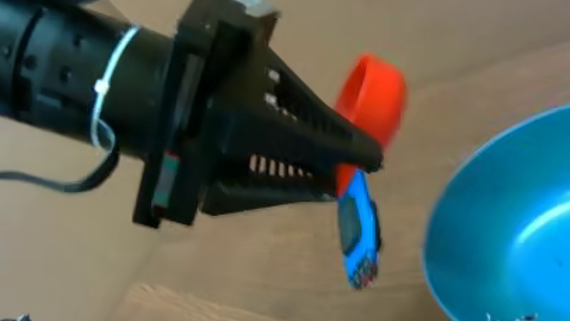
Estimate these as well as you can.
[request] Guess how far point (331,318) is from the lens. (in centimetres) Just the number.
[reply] 45.5
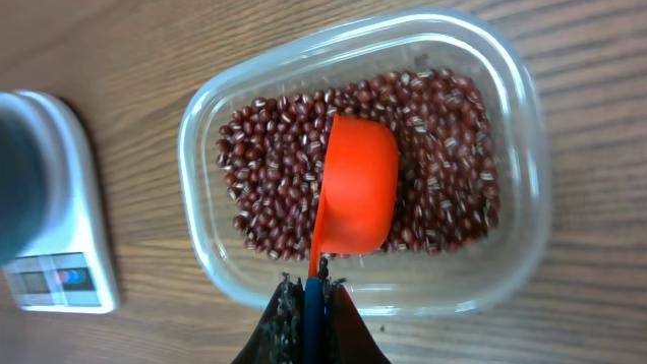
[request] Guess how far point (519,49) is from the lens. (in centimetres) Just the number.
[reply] 16.7
